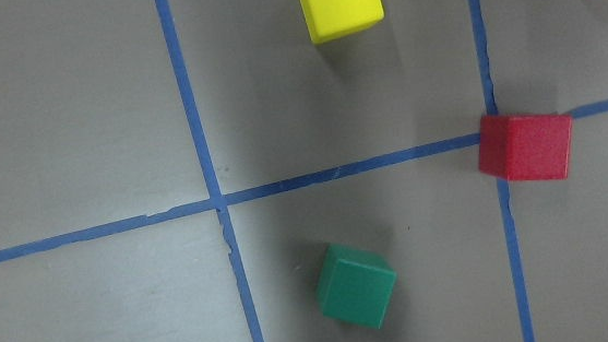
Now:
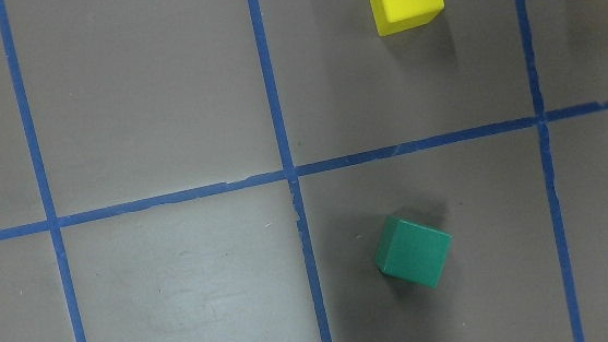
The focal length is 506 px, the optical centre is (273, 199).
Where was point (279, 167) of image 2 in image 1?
[206, 196]
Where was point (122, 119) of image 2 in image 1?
[19, 148]
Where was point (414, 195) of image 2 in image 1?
[356, 221]
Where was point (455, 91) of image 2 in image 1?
[401, 104]
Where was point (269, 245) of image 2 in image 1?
[199, 281]
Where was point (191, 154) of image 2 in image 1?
[104, 185]
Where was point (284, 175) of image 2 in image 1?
[211, 204]
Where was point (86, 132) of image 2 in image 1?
out of view
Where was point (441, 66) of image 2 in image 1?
[385, 76]
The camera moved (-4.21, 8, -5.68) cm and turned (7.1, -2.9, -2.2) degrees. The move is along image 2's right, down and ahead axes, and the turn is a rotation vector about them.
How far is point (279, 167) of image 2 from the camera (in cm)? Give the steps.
In image 1: (206, 196)
Lens distortion: small
Corrected for the turn = (206, 196) rotated by (-7.1, 2.9, 2.2) degrees = (231, 257)
Shift in y = 257 − 167 = 90 px
Pixels from centre = 257 − 199 = 58 px
Depth = (focal length × move down − pixels from centre × move ahead) ÷ shift = (506 × 8 − 58 × (-5.68)) ÷ 90 = (4048 − (-329.44)) ÷ 90 = 4377.44 ÷ 90 = 48.6 cm
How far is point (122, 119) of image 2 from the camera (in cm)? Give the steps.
In image 1: (19, 148)
Lens distortion: small
Corrected for the turn = (19, 148) rotated by (-7.1, 2.9, 2.2) degrees = (53, 202)
Shift in y = 202 − 119 = 83 px
Pixels from centre = 202 − 199 = 3 px
Depth = (focal length × move down − pixels from centre × move ahead) ÷ shift = (506 × 8 − 3 × (-5.68)) ÷ 83 = (4048 − (-17.04)) ÷ 83 = 4065.04 ÷ 83 = 49.0 cm
